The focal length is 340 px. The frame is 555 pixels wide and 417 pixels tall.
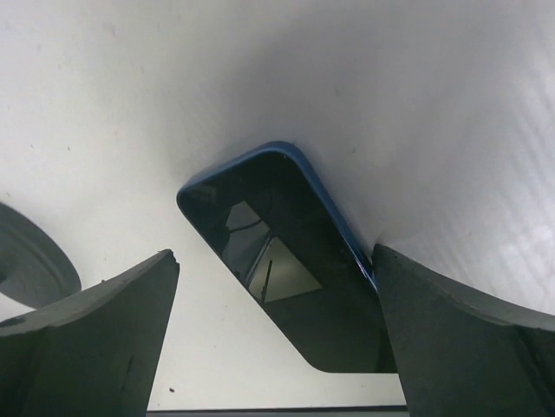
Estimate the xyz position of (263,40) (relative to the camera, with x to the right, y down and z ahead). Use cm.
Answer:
(-0.5, -5.8, 11.4)

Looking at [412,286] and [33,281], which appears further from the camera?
[33,281]

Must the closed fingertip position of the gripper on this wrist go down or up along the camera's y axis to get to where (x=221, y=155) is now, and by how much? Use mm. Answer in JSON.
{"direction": "up", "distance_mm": 43}

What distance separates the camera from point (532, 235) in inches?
4.77

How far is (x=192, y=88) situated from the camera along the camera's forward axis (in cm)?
13.4

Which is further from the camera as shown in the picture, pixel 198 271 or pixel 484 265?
pixel 198 271

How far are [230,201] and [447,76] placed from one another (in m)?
0.098

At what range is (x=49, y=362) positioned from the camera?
0.067 metres

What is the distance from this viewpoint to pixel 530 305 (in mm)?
139

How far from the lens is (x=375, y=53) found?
4.12 inches

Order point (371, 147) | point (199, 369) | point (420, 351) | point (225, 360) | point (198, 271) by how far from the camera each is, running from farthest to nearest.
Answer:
point (199, 369)
point (225, 360)
point (198, 271)
point (371, 147)
point (420, 351)

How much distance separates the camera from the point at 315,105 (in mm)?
121

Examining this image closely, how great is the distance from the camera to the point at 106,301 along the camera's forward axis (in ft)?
0.291

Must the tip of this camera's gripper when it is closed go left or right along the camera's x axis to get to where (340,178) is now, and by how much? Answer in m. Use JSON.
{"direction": "right", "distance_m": 0.026}

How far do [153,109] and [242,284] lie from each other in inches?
3.95

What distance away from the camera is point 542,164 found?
0.107m

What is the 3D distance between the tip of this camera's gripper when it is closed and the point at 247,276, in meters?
0.040

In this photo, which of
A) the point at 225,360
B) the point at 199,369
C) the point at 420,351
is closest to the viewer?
the point at 420,351

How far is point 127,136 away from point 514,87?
155mm

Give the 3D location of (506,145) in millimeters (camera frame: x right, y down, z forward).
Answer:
(73, -22, 107)

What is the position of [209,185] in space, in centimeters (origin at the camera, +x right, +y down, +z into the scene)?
(-3.1, -1.3, 15.4)

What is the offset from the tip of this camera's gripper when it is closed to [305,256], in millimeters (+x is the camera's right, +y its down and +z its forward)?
(14, 3, 11)

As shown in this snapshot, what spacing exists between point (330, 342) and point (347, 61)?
148 millimetres

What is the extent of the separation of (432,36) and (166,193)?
0.443 ft

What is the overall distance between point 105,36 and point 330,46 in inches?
3.58

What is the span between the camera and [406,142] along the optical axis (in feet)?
0.385
